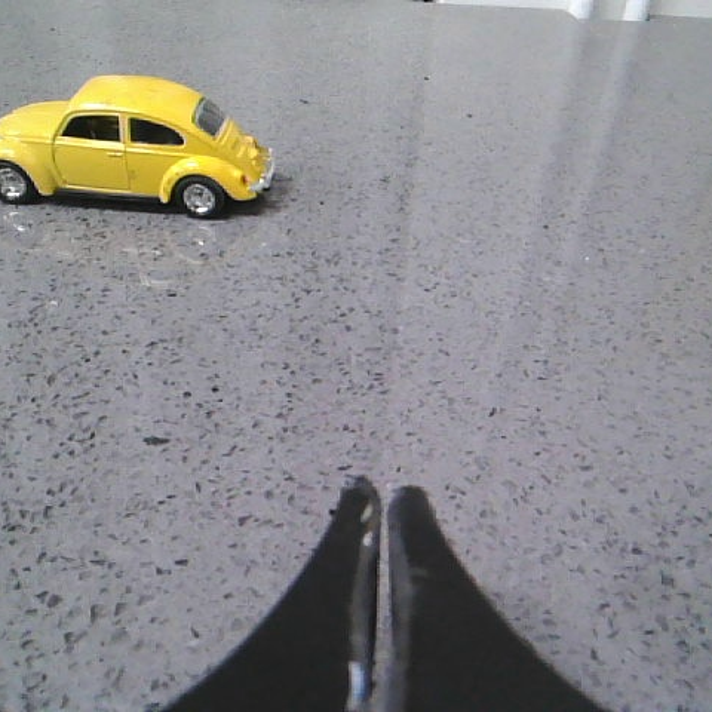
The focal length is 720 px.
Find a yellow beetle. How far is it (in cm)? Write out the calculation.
Pixel: (141, 137)
Edges: (117, 194), (127, 76)
Apparent span = √((127 − 117)² + (194 − 76)²) = 118 px
Physical span ≈ 4.5 cm
Depth = focal length × physical span ÷ apparent span = 720 × 4.5 ÷ 118 = 27.5 cm
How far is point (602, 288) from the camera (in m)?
0.26
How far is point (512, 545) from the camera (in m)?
0.17
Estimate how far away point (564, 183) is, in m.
0.33
